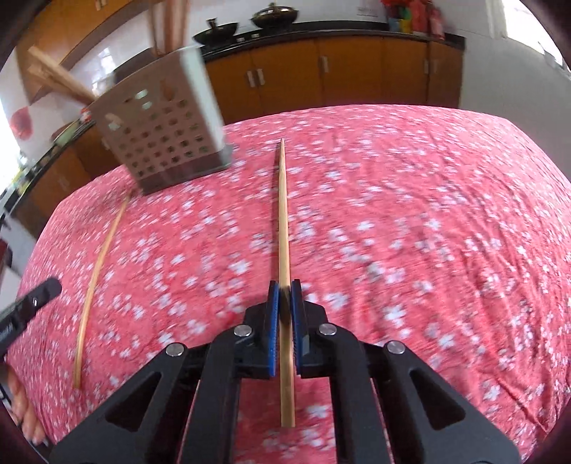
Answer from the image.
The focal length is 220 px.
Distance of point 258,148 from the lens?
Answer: 25.5 centimetres
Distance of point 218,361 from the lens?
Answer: 6.1 centimetres
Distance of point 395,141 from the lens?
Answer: 22.4 centimetres
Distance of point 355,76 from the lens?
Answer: 107.0 centimetres
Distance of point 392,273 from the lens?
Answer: 12.6 centimetres
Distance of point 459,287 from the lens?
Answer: 10.7 centimetres
